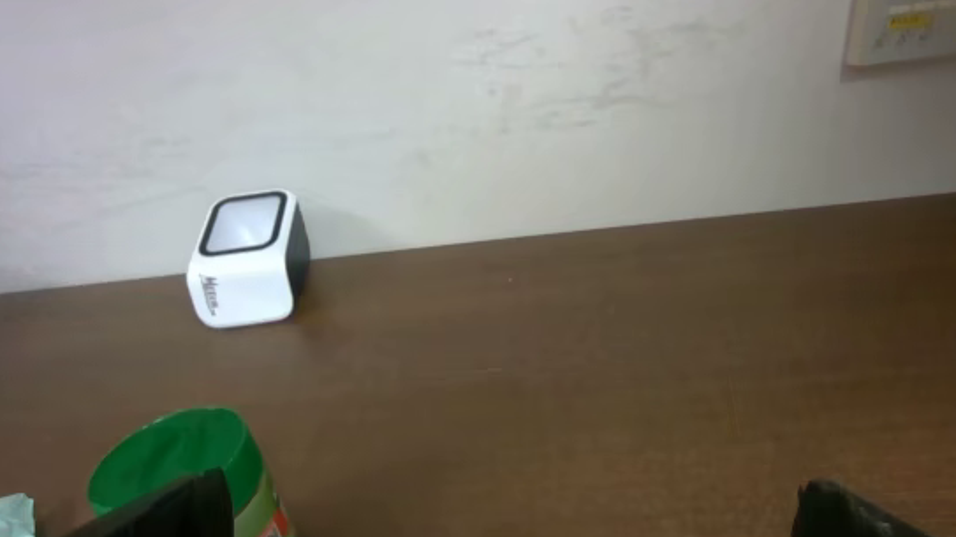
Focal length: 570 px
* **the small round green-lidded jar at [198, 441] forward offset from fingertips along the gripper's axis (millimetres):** 135
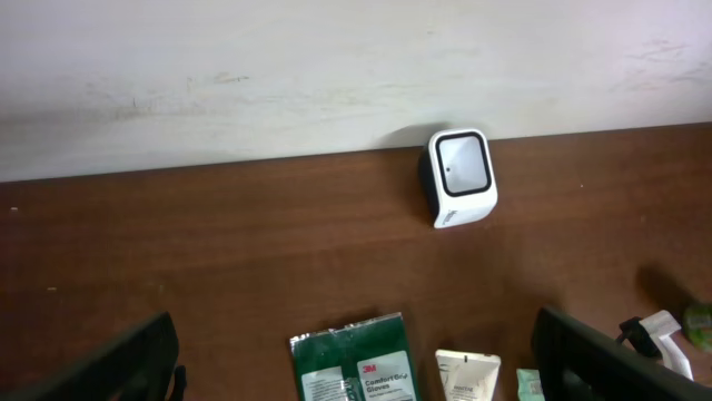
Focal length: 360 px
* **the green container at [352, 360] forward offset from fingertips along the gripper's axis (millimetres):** 237
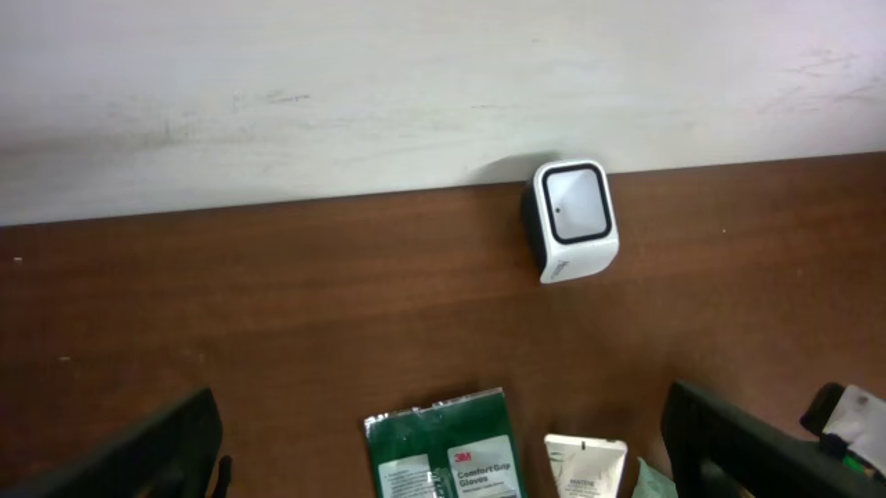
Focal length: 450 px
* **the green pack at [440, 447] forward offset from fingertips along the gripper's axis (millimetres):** 237
